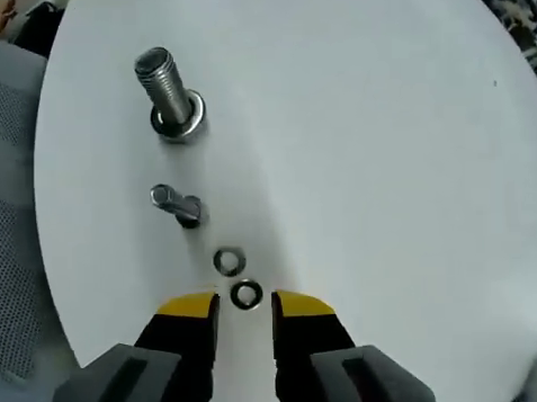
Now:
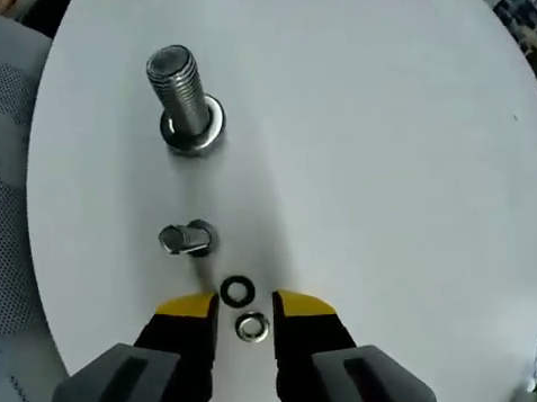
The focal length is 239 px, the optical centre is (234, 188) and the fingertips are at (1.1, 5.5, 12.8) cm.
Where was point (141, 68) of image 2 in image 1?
[129, 69]
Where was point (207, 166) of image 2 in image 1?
[194, 152]
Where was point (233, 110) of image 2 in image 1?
[214, 102]
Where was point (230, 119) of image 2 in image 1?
[211, 109]
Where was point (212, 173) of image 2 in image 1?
[198, 159]
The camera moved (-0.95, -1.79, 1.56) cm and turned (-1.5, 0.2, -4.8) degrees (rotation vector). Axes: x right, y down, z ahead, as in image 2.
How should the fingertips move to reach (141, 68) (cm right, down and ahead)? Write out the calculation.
Match in image 1: (129, 69)
Lens distortion: too large to triangulate
Depth ~ 15.6 cm
Right of the camera ~ -7.1 cm
Down from the camera ~ -9.2 cm
Offset = (right, down, depth) - fingertips = (-7.1, -9.2, 15.6) - (1.1, 5.5, 12.8) = (-8.2, -14.7, 2.8) cm
Is that point where the fingertips would close? no
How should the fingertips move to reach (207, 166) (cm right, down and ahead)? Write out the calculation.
Match in image 1: (194, 152)
Lens distortion: small
With the camera's turn undone = (194, 152) rotated by (1.5, -0.2, 4.8) degrees = (196, 142)
Parallax in y = 142 - 166 = -24 px
Pixels from centre = 142 - 188 = -46 px
Depth = (focal length * move down - pixels from centre * move ahead) / parallax = (239 * (-1.79) - (-46) * 1.56) / (-24) = (-427.81 - (-71.76)) / (-24) = -356.05 / (-24) = 14.8 cm
Right of the camera = (x - centre x) * depth / focal length = (207 - 234) * 14.8 / 239 = -1.7 cm
Down from the camera = (y - centre y) * depth / focal length = (166 - 188) * 14.8 / 239 = -1.4 cm
Offset = (right, down, depth) - fingertips = (-1.7, -1.4, 14.8) - (1.1, 5.5, 12.8) = (-2.8, -6.9, 2.0) cm
Is that point where the fingertips would close? no
